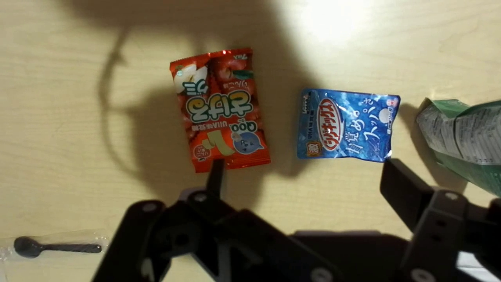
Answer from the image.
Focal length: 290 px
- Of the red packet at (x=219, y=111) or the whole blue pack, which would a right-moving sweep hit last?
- The whole blue pack.
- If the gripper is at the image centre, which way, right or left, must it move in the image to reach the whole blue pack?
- Right.
